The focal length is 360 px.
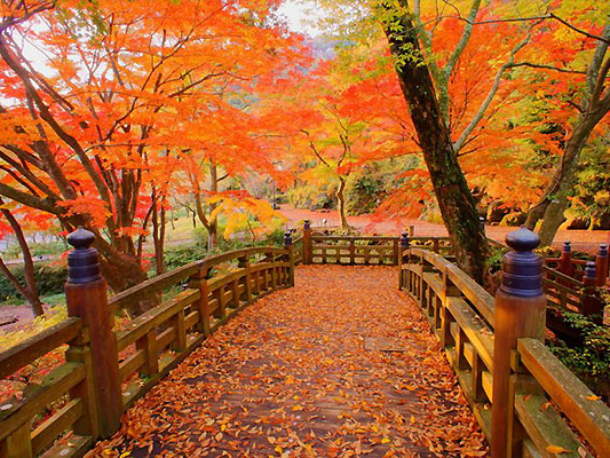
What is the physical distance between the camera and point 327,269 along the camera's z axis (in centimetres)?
1294

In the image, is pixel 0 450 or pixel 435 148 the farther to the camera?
pixel 435 148

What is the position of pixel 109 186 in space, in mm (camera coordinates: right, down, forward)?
(-4048, -889, 7453)

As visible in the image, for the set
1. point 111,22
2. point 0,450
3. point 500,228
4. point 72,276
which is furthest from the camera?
point 500,228

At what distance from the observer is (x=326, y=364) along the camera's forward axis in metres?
4.12

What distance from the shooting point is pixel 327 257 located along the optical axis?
14.1 m

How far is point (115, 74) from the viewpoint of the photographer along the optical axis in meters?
6.34

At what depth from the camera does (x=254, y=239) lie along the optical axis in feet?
56.3

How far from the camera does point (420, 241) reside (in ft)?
45.5

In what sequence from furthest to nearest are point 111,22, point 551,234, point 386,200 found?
point 386,200, point 551,234, point 111,22

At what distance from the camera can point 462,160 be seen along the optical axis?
345 inches

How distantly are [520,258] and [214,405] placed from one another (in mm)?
2728

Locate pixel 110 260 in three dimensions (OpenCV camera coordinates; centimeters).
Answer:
(-321, 52, 594)

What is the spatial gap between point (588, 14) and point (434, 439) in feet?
18.7

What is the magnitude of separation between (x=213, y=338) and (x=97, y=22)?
3917 mm

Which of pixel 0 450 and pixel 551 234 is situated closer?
pixel 0 450

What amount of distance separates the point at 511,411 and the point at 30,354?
9.43 ft

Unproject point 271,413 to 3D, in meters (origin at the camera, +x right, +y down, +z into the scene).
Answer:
(-0.28, 1.58, 3.10)

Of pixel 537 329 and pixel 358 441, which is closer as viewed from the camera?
pixel 537 329

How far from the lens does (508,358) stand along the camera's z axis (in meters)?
2.13

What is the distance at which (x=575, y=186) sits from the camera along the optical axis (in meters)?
15.9

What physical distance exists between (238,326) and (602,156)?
15234 mm

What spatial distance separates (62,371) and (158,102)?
442 cm
